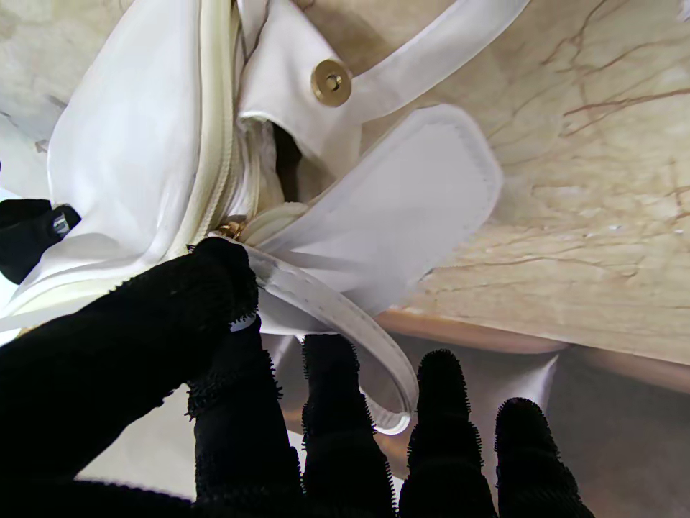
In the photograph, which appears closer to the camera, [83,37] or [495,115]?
[495,115]

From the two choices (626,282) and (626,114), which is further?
(626,282)

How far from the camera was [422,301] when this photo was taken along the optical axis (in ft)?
1.692

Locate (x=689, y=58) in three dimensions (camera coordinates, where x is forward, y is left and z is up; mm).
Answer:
(130, -120, 70)

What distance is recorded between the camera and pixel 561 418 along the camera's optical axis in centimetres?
42.0

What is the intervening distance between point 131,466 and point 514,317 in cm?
66.7

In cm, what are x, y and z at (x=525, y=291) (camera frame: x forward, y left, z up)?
(36.2, -17.1, -3.0)

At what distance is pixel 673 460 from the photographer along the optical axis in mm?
355

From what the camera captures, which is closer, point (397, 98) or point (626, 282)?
point (397, 98)

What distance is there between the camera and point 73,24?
24.4 cm

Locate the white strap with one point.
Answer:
(341, 317)

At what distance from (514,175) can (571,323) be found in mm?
255

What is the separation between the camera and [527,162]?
206 millimetres

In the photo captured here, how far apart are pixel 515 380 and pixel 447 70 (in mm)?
410

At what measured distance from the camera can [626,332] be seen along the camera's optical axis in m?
0.364

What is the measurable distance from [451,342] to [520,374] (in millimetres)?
98

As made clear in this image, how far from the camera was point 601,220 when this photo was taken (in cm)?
22.6

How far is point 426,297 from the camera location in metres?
0.491

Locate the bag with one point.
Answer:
[134,144]
